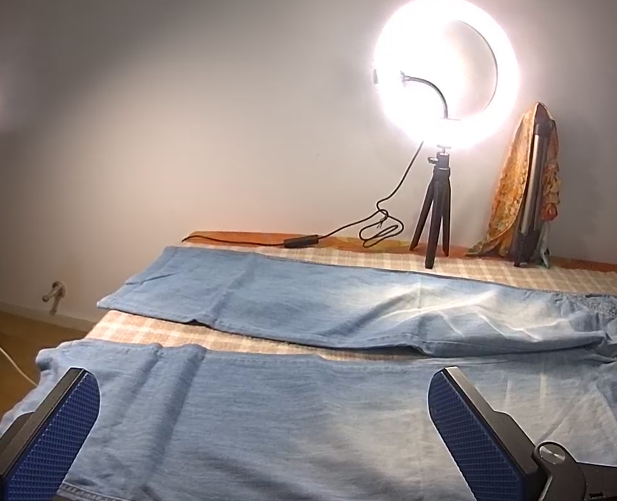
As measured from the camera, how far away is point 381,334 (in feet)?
1.54

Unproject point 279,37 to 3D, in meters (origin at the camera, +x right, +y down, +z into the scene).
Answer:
(-0.043, -0.381, 0.631)

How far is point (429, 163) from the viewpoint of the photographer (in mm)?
697

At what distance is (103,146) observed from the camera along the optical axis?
2.469ft

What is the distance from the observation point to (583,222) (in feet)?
2.38

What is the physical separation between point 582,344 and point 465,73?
466 millimetres

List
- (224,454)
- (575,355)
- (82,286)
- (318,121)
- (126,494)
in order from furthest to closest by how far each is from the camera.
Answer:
(82,286), (318,121), (575,355), (224,454), (126,494)

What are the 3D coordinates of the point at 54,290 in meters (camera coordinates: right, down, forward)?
(-0.709, 0.113, 0.940)

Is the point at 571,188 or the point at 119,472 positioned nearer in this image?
the point at 119,472

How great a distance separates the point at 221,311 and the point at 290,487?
0.28 metres

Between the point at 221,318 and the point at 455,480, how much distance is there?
0.34 m

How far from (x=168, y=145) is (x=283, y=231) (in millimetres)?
292

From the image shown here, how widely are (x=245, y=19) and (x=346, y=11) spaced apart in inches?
7.14

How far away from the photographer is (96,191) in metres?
0.80

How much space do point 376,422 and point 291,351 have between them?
141mm

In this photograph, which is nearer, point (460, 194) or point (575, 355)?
point (575, 355)

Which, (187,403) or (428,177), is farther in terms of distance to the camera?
(428,177)

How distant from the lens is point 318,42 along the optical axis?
2.062 feet

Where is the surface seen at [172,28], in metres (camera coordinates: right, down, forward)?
(-0.249, -0.428, 0.635)

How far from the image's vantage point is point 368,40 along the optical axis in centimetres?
61.6

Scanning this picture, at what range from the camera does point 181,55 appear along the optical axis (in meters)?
0.66

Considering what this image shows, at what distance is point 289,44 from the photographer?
63.5 cm

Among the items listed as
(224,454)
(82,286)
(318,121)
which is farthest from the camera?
(82,286)
